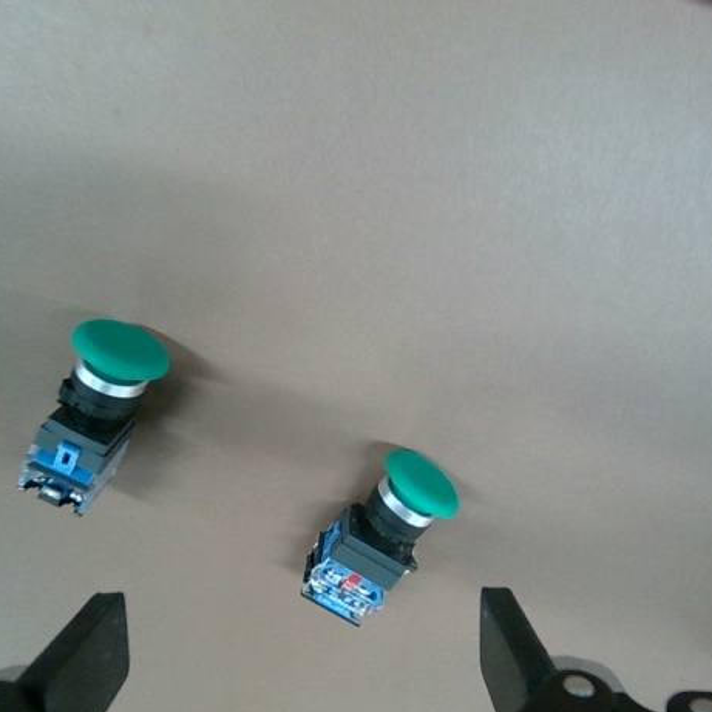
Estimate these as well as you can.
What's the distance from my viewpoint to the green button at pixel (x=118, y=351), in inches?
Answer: The depth is 9 in.
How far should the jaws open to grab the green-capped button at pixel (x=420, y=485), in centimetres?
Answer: Somewhere near 4 cm.
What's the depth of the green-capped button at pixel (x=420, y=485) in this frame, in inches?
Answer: Depth: 10 in.
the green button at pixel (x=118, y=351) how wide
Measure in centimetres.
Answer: About 4 cm, judging by the image.
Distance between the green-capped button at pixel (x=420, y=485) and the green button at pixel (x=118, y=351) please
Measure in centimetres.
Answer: approx 14 cm
